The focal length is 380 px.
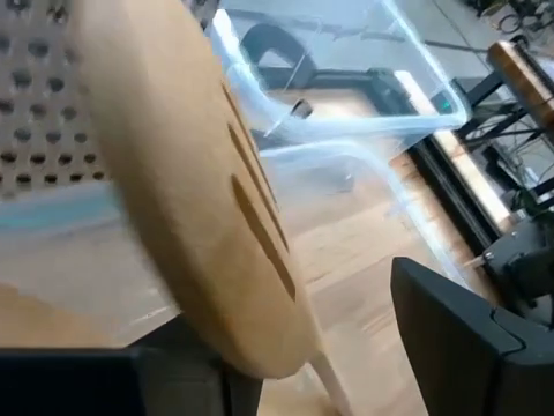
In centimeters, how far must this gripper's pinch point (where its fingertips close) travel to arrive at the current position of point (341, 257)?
28.3

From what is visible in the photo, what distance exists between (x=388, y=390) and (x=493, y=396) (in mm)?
312

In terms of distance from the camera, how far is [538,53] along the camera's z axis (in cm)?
142.7

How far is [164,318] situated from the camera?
0.883 ft

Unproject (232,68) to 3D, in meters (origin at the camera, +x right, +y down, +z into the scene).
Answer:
(-0.025, -0.078, 0.212)

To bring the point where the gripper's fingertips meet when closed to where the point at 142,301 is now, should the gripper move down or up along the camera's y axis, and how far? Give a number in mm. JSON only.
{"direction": "down", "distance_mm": 45}

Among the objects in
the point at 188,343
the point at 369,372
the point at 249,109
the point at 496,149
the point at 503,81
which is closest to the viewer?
the point at 188,343

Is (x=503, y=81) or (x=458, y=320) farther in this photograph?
(x=503, y=81)

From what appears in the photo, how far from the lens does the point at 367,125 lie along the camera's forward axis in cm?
24.7

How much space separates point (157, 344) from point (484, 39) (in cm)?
542.3

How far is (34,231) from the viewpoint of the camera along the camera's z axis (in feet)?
0.83

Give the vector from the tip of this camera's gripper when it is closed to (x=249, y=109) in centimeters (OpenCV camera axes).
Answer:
(-3.1, -7.6, 10.4)

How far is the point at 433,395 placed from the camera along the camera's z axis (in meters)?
0.08

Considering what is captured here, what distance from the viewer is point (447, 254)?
0.48m

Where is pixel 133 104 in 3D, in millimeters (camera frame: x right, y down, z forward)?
(-18, -13, 47)

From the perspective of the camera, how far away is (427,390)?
0.08 metres

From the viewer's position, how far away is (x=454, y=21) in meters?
4.12

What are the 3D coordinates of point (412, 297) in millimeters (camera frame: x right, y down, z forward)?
(32, 21, 85)

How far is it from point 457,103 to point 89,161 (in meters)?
0.32

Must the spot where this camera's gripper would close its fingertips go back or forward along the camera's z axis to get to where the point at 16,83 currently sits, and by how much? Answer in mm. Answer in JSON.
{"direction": "forward", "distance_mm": 52}

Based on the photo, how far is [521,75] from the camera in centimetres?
128.0

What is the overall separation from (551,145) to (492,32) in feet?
14.89

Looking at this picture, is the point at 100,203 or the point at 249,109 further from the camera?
the point at 100,203

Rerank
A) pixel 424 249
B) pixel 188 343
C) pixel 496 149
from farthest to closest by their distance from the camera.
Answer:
1. pixel 496 149
2. pixel 424 249
3. pixel 188 343

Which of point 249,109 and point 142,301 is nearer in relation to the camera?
point 249,109

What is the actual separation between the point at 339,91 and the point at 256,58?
0.16 meters

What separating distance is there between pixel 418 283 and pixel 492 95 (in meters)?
1.71
